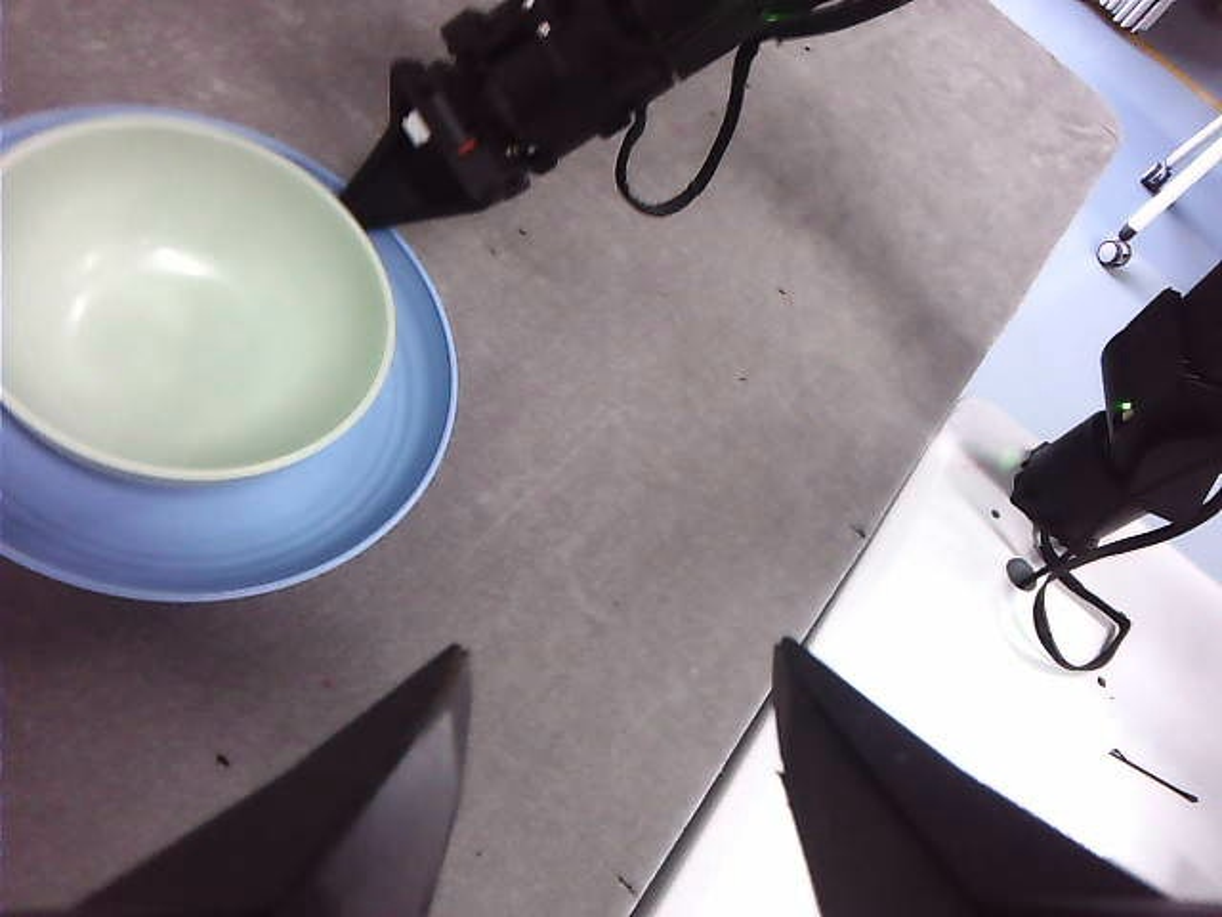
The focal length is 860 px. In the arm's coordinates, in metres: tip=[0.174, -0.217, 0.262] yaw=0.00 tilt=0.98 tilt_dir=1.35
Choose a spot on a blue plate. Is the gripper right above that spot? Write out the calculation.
Blue plate: at (96, 530)
Going straight down, the gripper lands at: (426, 897)
Gap right in the image ≈ -0.127 m
Gap up in the image ≈ 0.099 m
Image right, in the arm's axes = (cos(yaw), sin(yaw)) = (cos(0.00), sin(0.00)) = (1.000, 0.000)
Image up, in the arm's axes = (-sin(yaw), cos(yaw)) = (0.000, 1.000)
Move = gap right · image right + gap up · image up = -0.127 · (1.000, 0.000) + 0.099 · (0.000, 1.000) = (-0.127, 0.099) m
Target = tip + move = (0.174, -0.217) + (-0.127, 0.099) = (0.047, -0.118) m
Length of the move = √((-0.127)² + 0.099²) = 0.161 m
Lined up (within 0.02 m)? 0.161 ≥ 0.02, so no
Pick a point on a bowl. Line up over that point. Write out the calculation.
Bowl: at (197, 329)
Going straight down, the gripper lands at: (426, 897)
Gap right in the image ≈ -0.117 m
Gap up in the image ≈ 0.186 m
Image right, in the arm's axes = (cos(yaw), sin(yaw)) = (cos(0.00), sin(0.00)) = (1.000, 0.000)
Image up, in the arm's axes = (-sin(yaw), cos(yaw)) = (0.000, 1.000)
Move = gap right · image right + gap up · image up = -0.117 · (1.000, 0.000) + 0.186 · (0.000, 1.000) = (-0.117, 0.186) m
Target = tip + move = (0.174, -0.217) + (-0.117, 0.186) = (0.057, -0.031) m
Length of the move = √((-0.117)² + 0.186²) = 0.220 m
Lined up before moving (within 0.02 m)? 0.220 ≥ 0.02, so no
